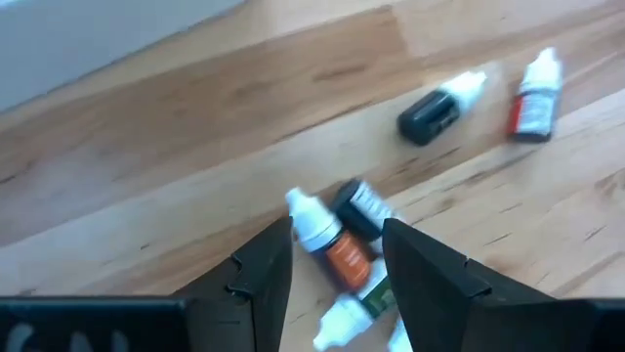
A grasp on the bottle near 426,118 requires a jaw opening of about 1.7 cm.
